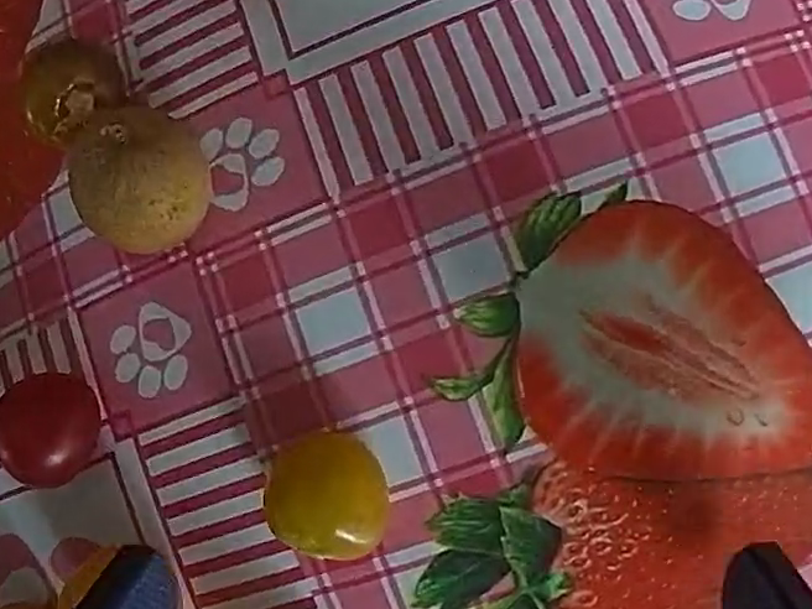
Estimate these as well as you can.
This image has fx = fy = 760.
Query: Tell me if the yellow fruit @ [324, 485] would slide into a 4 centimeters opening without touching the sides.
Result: yes
